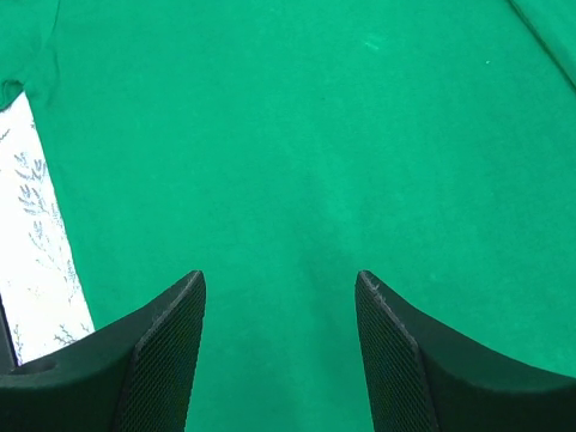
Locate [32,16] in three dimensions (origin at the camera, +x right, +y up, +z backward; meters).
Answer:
(-0.173, 0.136, -0.316)

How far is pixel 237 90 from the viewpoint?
276mm

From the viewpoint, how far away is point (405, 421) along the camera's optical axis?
0.09 m

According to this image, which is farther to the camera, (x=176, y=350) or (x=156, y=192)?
(x=156, y=192)

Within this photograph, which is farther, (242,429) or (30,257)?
(30,257)

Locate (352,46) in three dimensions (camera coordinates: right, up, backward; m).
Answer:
(0.036, 0.096, -0.266)

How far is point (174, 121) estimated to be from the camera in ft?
0.92

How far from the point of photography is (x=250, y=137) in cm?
26.9

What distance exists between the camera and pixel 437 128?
24.8 centimetres

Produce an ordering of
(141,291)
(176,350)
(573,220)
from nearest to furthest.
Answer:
(176,350)
(573,220)
(141,291)

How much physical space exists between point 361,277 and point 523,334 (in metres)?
0.12

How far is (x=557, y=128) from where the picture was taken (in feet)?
0.78

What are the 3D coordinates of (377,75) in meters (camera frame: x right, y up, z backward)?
(0.049, 0.077, -0.260)

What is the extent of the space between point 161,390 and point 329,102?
20.1 centimetres

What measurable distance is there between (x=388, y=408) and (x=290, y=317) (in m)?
0.15

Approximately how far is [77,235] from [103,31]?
13.3 centimetres

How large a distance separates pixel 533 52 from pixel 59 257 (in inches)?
11.45

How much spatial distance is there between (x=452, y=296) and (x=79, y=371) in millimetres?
195

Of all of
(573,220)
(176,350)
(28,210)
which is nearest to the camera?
(176,350)

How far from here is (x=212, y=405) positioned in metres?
0.24

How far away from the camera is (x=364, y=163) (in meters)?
0.25

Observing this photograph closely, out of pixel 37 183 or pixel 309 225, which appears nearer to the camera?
pixel 309 225

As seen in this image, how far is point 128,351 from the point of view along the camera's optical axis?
8.4 centimetres
